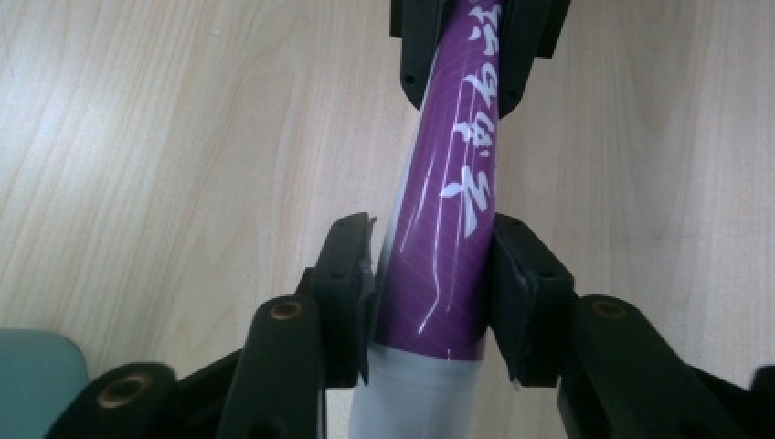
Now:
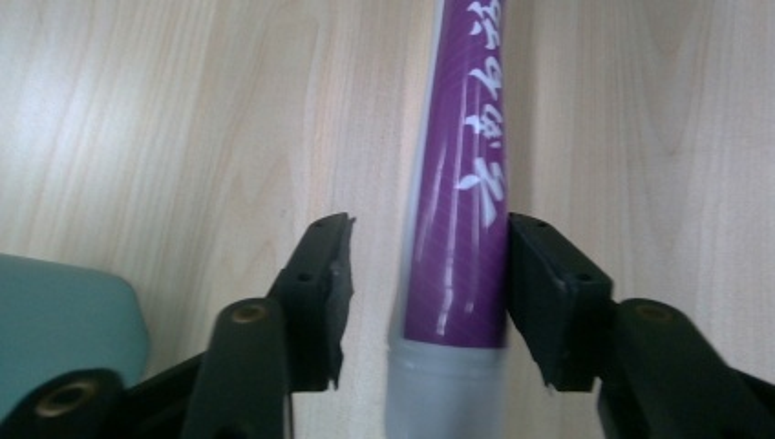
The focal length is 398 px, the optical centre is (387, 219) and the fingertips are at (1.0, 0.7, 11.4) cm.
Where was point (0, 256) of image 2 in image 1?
out of view
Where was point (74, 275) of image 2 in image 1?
[17, 336]
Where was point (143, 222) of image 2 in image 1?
[98, 279]
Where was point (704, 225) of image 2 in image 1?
[690, 318]
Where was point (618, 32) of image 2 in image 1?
[605, 103]
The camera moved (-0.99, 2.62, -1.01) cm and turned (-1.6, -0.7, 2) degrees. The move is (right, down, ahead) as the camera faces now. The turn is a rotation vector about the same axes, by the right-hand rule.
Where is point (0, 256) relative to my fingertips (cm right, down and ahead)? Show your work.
Match in image 1: out of view, so can't triangulate
Estimated depth ≈ 14.3 cm
Right of the camera = (x - centre x) * depth / focal length = (0 - 387) * 14.3 / 398 = -13.9 cm
Down from the camera = (y - centre y) * depth / focal length = (256 - 219) * 14.3 / 398 = 1.3 cm
From the fingertips = (right, down, depth) - fingertips = (-13.9, 1.3, 14.3) - (1.0, 0.7, 11.4) = (-14.9, 0.6, 2.9) cm
Is that point where the fingertips would close? no
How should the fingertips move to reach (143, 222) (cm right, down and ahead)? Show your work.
Match in image 1: (98, 279)
Lens distortion: small
Without the rotation = (98, 279) rotated by (1.6, 0.7, -2) degrees = (109, 277)
Parallax in y = 277 - 222 = 55 px
Pixels from centre = 277 - 219 = 58 px
Depth = (focal length * move down - pixels from centre * move ahead) / parallax = (398 * 2.62 - 58 * (-1.01)) / 55 = (1042.76 - (-58.58)) / 55 = 1101.34 / 55 = 20.0 cm
Right of the camera = (x - centre x) * depth / focal length = (143 - 387) * 20.0 / 398 = -12.3 cm
Down from the camera = (y - centre y) * depth / focal length = (222 - 219) * 20.0 / 398 = 0.2 cm
From the fingertips = (right, down, depth) - fingertips = (-12.3, 0.2, 20.0) - (1.0, 0.7, 11.4) = (-13.3, -0.5, 8.6) cm
Is that point where the fingertips would close? no
